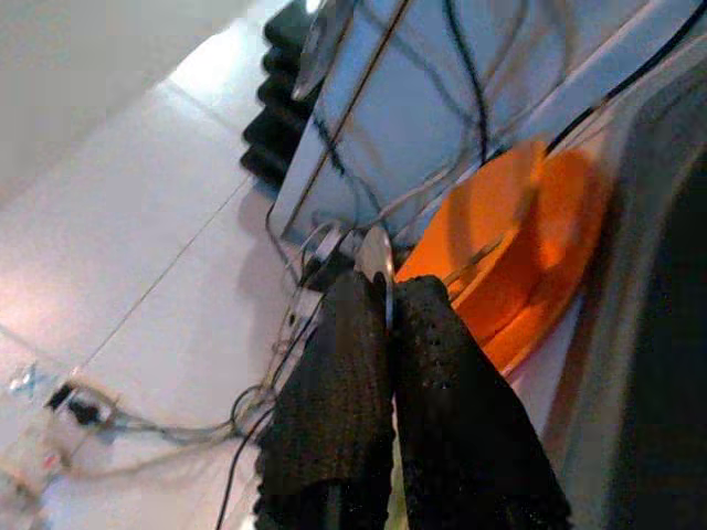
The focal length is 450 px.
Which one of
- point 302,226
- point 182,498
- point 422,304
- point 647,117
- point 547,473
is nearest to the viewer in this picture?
point 547,473

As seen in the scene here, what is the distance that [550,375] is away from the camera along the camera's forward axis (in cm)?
22.7

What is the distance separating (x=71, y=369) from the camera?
0.702 meters

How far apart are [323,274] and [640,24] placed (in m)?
0.478

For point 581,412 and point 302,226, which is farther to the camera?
point 302,226

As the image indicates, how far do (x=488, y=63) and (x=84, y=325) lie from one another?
719mm

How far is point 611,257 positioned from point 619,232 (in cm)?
1.9

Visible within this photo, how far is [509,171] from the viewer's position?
32.2 centimetres

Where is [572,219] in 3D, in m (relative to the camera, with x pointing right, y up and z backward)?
(0.133, 0.022, -0.261)

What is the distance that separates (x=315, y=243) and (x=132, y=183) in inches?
14.65

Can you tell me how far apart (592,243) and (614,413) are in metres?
0.101

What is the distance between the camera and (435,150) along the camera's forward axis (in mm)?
503

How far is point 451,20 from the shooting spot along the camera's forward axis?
32.2 centimetres

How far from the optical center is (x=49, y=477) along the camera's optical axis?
653 mm

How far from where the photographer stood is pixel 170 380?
0.728 m

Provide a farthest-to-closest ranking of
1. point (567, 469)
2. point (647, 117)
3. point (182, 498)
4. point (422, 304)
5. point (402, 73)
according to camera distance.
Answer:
point (182, 498) → point (402, 73) → point (647, 117) → point (567, 469) → point (422, 304)

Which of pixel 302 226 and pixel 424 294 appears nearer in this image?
pixel 424 294

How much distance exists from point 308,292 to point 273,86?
12.37 inches

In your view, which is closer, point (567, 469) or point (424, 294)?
point (424, 294)

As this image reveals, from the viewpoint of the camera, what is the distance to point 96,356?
2.355 ft

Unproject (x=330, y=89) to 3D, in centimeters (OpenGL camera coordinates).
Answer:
(-2.1, 18.7, -49.6)

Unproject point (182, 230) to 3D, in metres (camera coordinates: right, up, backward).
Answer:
(-0.314, 0.049, -0.829)

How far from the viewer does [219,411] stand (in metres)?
0.728
